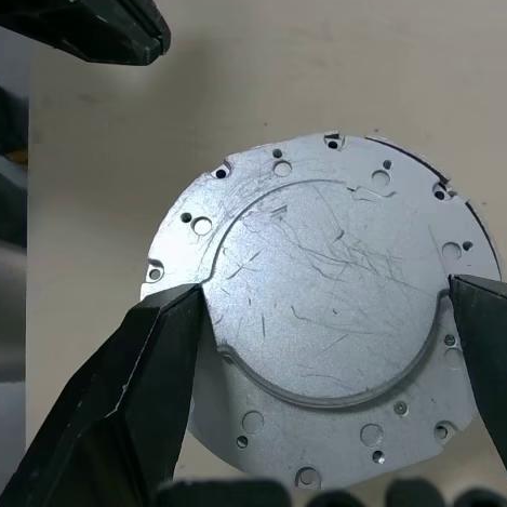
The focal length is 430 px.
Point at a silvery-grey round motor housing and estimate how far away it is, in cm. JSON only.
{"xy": [322, 241], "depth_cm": 10.1}
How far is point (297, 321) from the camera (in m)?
0.10
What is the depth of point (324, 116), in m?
0.16
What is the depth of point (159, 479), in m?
0.07
